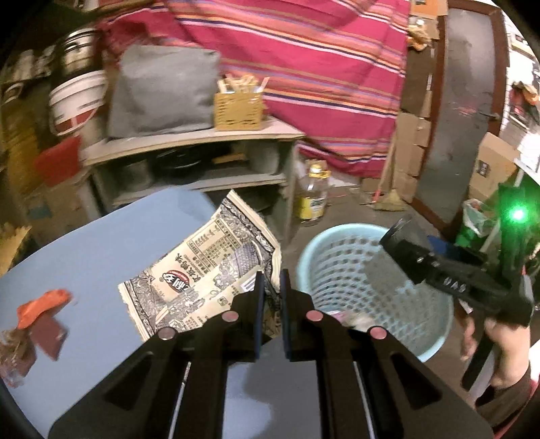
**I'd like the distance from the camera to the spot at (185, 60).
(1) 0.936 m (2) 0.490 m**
(2) 0.490 m

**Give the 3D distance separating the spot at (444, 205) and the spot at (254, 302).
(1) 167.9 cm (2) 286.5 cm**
(1) 167.9 cm

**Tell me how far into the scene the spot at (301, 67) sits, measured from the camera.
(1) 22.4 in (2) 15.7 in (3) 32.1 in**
(3) 32.1 in

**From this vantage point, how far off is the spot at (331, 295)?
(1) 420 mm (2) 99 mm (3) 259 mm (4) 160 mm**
(1) 420 mm

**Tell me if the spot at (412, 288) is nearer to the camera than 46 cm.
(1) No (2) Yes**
(2) Yes

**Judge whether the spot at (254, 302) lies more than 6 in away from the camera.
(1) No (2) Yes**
(1) No

